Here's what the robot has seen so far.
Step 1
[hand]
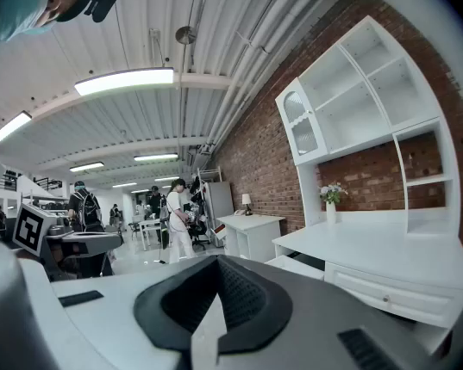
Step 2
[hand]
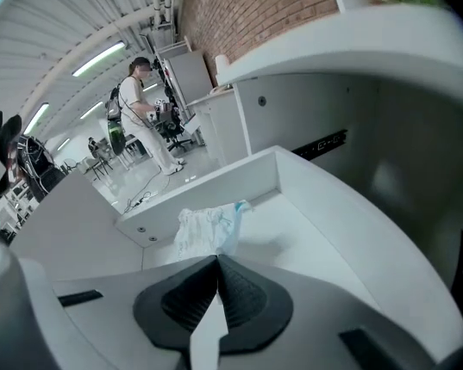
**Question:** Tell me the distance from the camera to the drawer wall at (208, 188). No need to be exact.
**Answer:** Estimated at 0.2 meters.

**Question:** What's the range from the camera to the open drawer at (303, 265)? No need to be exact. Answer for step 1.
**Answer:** The camera is 0.7 meters from the open drawer at (303, 265).

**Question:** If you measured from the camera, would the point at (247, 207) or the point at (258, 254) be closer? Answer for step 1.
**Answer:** That would be the point at (258, 254).

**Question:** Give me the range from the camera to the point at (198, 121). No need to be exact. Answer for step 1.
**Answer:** Close to 2.8 meters.

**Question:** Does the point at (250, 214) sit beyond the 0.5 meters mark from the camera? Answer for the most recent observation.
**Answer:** No.

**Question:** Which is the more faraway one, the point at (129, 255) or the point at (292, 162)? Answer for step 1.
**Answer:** The point at (129, 255) lies farther out.

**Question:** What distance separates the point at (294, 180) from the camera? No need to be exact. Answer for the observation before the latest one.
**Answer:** Approximately 1.4 meters.

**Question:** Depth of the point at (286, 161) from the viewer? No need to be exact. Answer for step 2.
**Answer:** About 0.2 meters.

